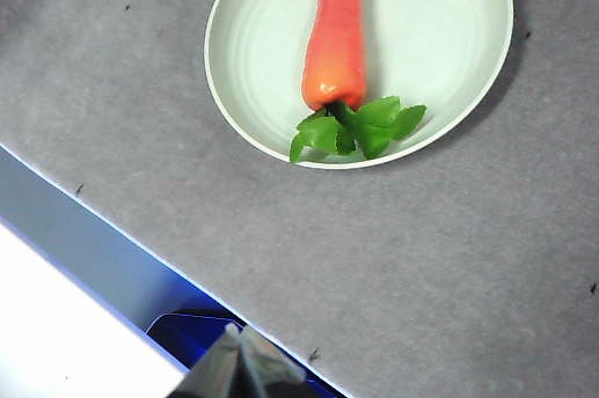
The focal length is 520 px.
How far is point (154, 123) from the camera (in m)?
0.40
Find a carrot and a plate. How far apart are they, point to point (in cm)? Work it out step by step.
Carrot: at (336, 52), depth ≈ 32.6 cm
Plate: at (436, 21), depth ≈ 35.1 cm
Gap across the image ≈ 7.7 cm
Depth gap = 35.1 − 32.6 = 2.5 cm
Total distance = √(gap across the image² + depth gap²) = √(7.7² + 2.5²) = 8.1 cm
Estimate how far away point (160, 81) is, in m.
0.41
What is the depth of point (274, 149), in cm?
34.5
